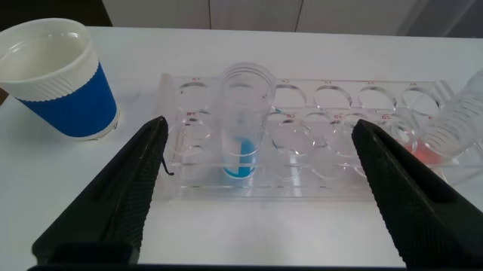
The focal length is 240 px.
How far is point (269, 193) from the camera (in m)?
0.218
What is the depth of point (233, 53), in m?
0.319
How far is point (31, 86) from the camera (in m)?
0.166
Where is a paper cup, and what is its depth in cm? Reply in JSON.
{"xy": [53, 76], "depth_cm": 16.7}
